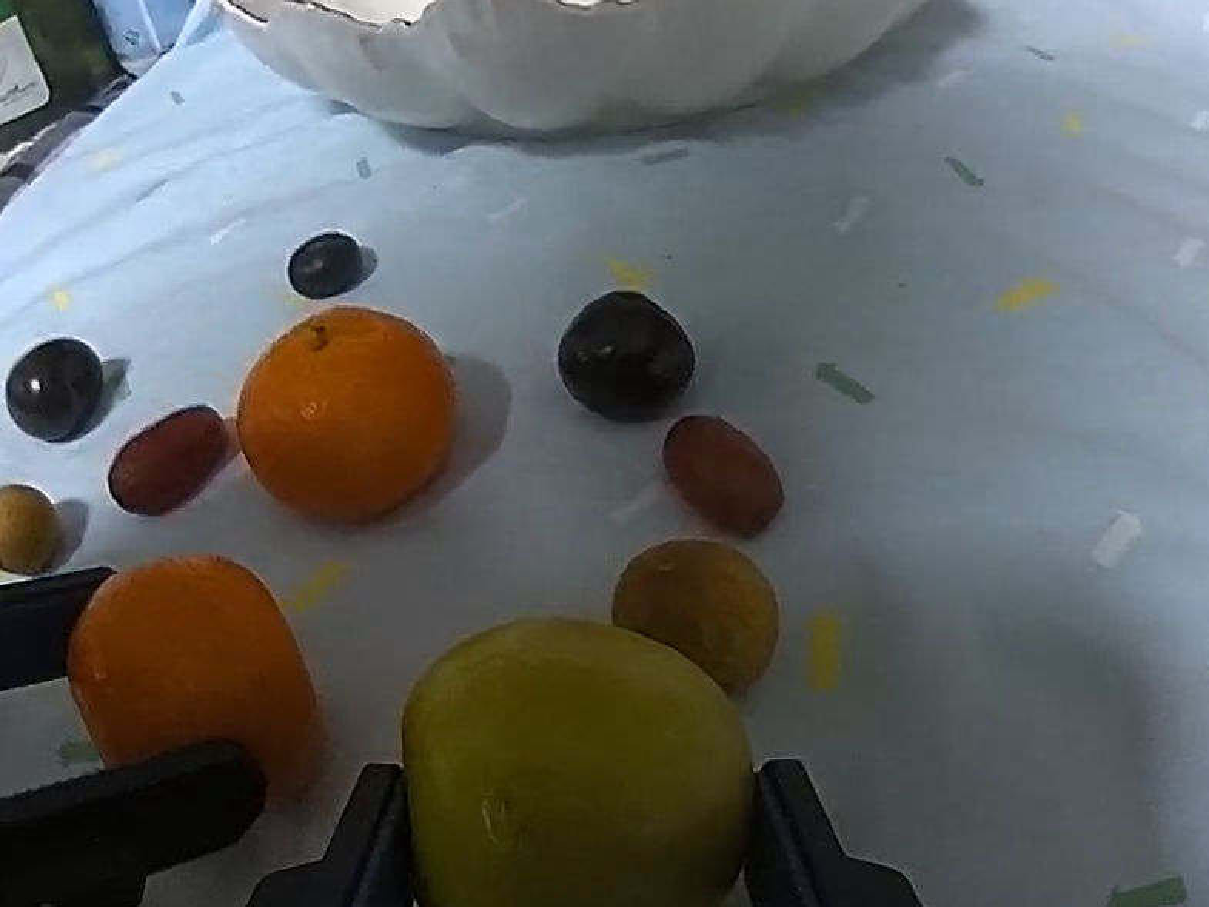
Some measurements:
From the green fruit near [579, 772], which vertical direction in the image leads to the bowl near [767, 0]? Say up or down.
up

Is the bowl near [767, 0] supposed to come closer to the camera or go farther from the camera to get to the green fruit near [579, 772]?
closer

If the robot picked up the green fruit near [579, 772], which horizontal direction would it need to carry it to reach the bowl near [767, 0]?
right

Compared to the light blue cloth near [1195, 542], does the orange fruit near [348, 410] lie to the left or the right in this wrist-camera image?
left

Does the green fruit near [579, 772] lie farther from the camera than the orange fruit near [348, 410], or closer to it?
closer

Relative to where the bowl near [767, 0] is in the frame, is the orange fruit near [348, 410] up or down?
down

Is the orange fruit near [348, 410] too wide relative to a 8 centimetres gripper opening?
Nope.

